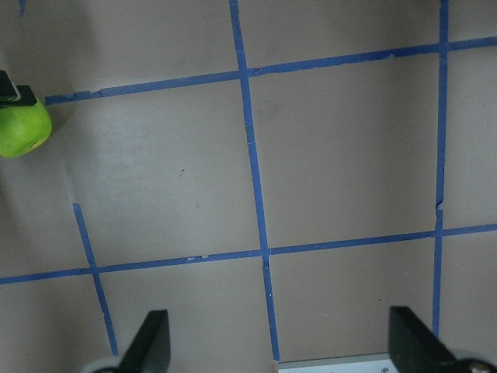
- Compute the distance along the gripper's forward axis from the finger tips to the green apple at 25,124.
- Around 23.8 centimeters.
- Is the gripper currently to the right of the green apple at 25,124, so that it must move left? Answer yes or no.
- Yes.
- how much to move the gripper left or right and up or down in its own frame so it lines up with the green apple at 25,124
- 25.4 centimeters left / 9.8 centimeters up.
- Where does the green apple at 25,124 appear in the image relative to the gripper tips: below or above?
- Above.
